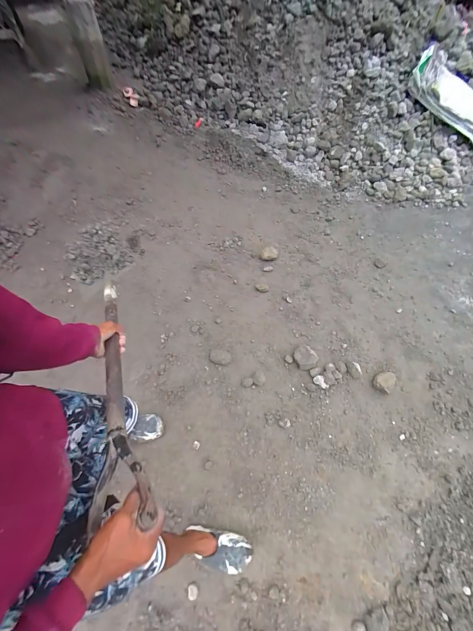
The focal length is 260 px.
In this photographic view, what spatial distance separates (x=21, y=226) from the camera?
5.968 feet

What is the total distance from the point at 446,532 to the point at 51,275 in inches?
92.07

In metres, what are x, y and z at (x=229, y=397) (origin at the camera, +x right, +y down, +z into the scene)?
(-0.036, 0.397, 1.280)

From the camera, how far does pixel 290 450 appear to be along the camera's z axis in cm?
118.9

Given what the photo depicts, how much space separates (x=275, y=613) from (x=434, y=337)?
1492 millimetres

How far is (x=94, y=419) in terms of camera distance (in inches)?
23.91

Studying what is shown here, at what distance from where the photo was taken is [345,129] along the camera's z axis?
231.1cm

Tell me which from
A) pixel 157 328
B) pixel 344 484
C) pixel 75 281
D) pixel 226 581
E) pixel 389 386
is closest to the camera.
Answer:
pixel 226 581

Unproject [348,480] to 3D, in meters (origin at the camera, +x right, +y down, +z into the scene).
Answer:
(0.480, 0.711, 1.138)

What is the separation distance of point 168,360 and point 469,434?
4.910 ft

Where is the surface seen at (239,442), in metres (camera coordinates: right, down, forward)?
(0.013, 0.574, 1.203)

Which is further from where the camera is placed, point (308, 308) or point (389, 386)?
point (308, 308)

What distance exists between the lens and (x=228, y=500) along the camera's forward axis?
1.091m

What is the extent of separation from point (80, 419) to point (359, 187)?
98.07 inches

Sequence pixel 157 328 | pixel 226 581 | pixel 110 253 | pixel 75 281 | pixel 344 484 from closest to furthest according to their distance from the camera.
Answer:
pixel 110 253 < pixel 226 581 < pixel 344 484 < pixel 157 328 < pixel 75 281

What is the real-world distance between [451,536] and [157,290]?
1.726m

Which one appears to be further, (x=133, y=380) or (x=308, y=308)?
(x=308, y=308)

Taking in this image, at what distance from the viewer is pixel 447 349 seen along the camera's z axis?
149.9cm

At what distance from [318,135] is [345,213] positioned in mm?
810

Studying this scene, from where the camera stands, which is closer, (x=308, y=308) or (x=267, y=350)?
(x=267, y=350)

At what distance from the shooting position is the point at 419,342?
1495 mm

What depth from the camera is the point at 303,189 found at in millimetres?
2172

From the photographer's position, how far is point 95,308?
5.140 feet
